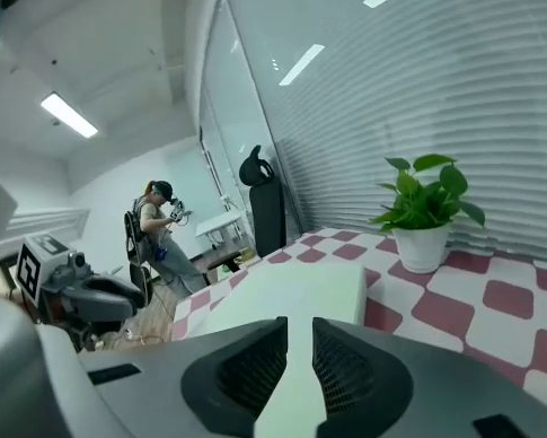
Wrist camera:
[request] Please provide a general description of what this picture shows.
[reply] A gripper's two dark jaws extend over a checkered surface holding a pale block-like object and a potted plant, while a person wearing headgear stands in the background of a bright room.
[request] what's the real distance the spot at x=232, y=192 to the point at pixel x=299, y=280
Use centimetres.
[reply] 204.3cm
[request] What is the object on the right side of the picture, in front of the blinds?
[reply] A potted green plant
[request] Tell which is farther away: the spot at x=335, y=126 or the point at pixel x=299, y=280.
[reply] the spot at x=335, y=126
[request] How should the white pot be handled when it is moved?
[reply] Grip it gently and keep it upright
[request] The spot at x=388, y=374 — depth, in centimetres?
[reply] 4.3cm
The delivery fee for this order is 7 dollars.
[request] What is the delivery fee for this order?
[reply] 7 dollars
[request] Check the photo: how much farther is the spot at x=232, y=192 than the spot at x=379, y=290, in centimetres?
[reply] 193.8cm
